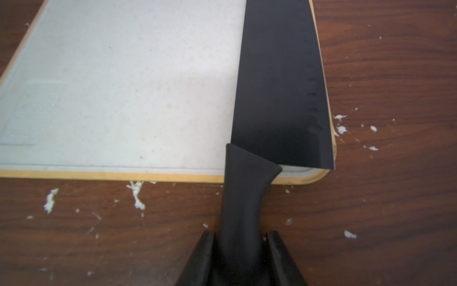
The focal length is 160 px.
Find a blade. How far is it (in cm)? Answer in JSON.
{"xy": [281, 118], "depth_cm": 11.7}
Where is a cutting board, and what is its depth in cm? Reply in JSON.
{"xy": [118, 81], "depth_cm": 13.4}
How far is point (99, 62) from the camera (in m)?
0.141
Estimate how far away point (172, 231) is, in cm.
10.3
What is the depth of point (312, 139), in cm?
11.3
